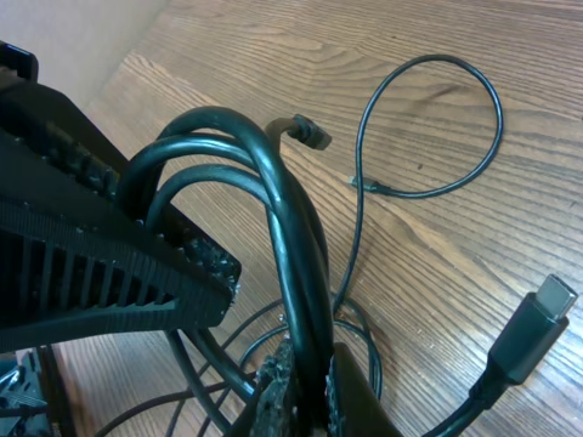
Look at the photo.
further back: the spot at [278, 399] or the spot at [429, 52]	the spot at [429, 52]
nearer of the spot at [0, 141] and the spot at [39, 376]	the spot at [0, 141]
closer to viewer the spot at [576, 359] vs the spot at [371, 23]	the spot at [576, 359]
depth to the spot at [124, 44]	77.4 cm
